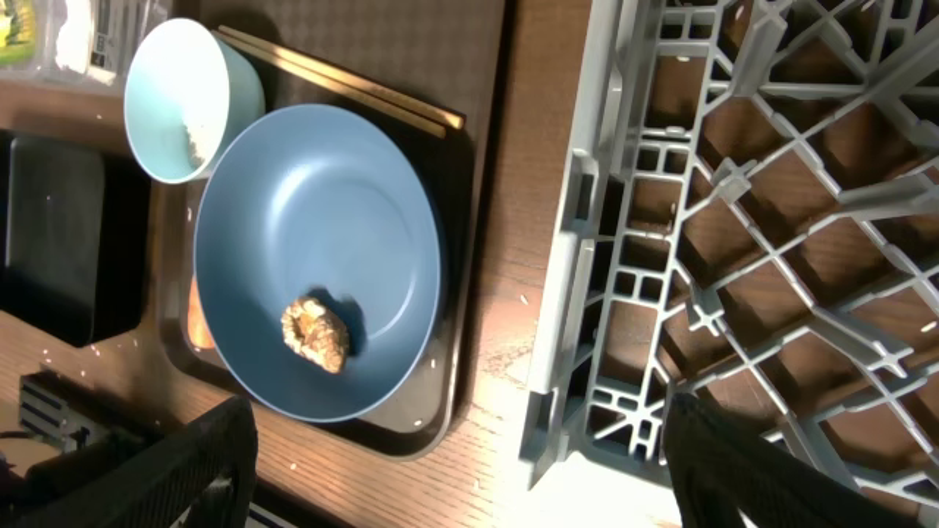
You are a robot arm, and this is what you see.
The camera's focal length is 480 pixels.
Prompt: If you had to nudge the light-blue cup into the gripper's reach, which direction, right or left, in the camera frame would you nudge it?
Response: right

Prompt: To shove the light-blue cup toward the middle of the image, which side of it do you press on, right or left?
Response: left

